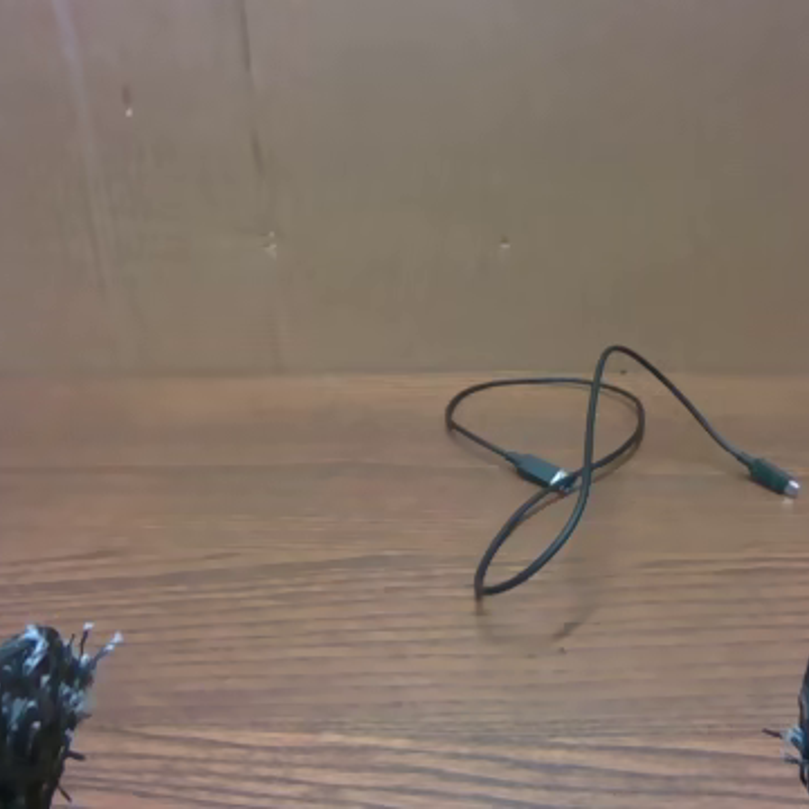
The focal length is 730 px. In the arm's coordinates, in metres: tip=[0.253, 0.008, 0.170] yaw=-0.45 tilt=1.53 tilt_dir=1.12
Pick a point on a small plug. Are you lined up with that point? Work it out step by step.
Small plug: pixel (767, 473)
Spot straight below the gripper: below the image
Error right in the image ≈ 0.196 m
Error up in the image ≈ 0.323 m
Image right, in the arm's axes = (cos(yaw), sin(yaw)) = (cos(-0.45), sin(-0.45)) = (0.900, -0.435)
Image up, in the arm's axes = (-sin(yaw), cos(yaw)) = (0.435, 0.900)
Move = error right × image right + error up × image up = 0.196 × (0.900, -0.435) + 0.323 × (0.435, 0.900) = (0.317, 0.205) m
Target = tip + move = (0.253, 0.008) + (0.317, 0.205) = (0.570, 0.213) m
Distance to move = √(0.317² + 0.205²) = 0.378 m
Lined up (within 0.02 m)? 0.378 ≥ 0.02, so no
